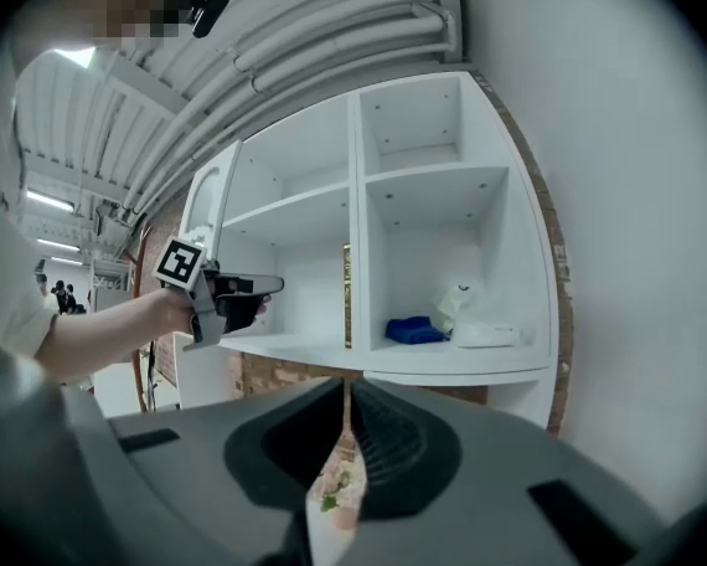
Judging by eye, the spot at [418, 272] is 19.5 inches from the camera.
Judging by eye, the spot at [290, 144] is 20.6 inches from the camera.
Judging by eye, the spot at [367, 353] is 10.9 inches from the camera.
Judging by eye, the spot at [220, 154] is 20.2 inches from the camera.
Judging by eye, the spot at [187, 276] is 7.9 inches from the camera.
